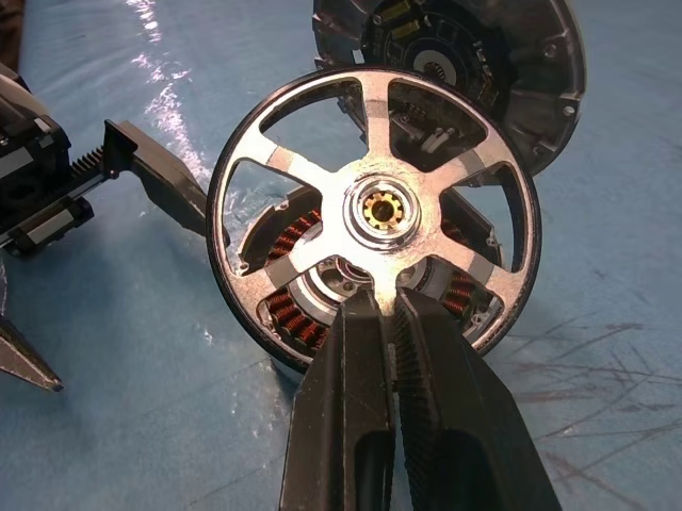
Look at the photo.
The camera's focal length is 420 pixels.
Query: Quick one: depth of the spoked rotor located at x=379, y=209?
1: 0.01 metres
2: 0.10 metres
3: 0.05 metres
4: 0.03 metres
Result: 2: 0.10 metres
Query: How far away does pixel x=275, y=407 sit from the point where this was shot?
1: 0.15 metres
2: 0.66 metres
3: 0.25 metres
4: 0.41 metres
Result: 1: 0.15 metres
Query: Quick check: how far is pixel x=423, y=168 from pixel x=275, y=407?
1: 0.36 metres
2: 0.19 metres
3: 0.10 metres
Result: 3: 0.10 metres
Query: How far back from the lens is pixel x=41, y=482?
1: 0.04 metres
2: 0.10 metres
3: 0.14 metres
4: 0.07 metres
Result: 3: 0.14 metres
